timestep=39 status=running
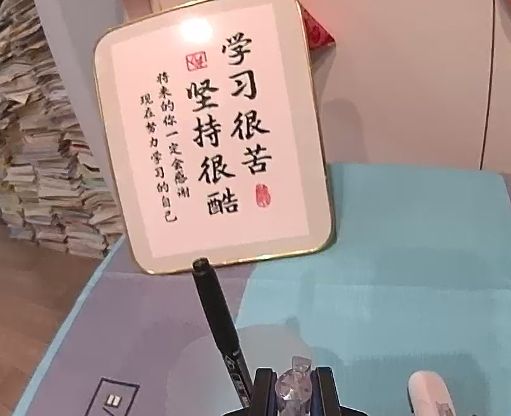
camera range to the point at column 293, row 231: 13 inches.
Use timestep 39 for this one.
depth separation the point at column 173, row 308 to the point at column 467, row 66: 6 inches.
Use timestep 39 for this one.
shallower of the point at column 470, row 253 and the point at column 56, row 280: The point at column 470, row 253.
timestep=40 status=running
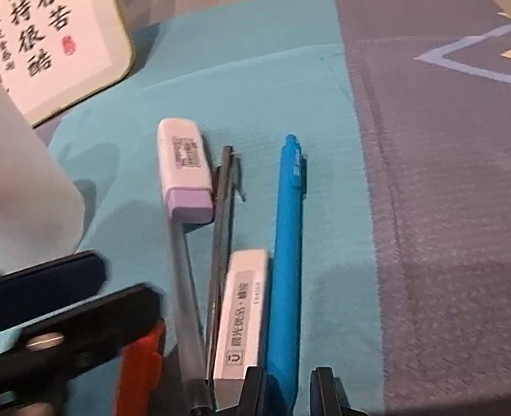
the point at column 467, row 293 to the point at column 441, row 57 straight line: 7 inches.
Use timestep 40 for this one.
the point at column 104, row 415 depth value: 5 inches.
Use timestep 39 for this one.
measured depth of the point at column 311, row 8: 20 inches.
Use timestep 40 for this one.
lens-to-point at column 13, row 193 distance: 7 inches.
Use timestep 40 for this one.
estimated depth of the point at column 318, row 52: 11 inches.
